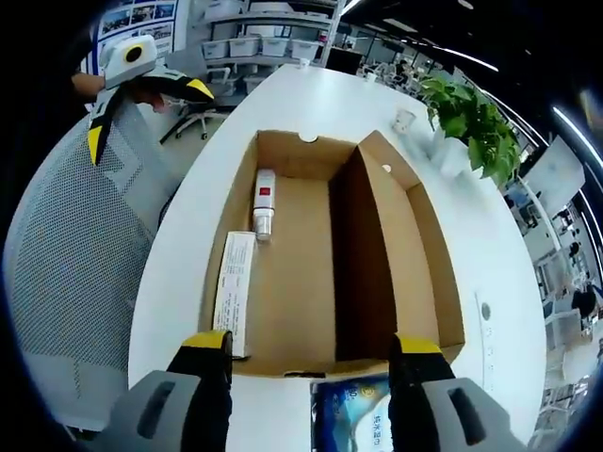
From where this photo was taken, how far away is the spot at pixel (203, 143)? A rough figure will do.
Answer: 148 cm
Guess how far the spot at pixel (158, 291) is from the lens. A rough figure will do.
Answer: 19 cm
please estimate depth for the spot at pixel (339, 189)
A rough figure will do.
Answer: 31 cm
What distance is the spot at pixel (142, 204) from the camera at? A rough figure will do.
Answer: 22 cm
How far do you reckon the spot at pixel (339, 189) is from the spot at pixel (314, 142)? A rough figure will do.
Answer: 9 cm
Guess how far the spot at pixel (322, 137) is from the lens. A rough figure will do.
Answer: 26 cm
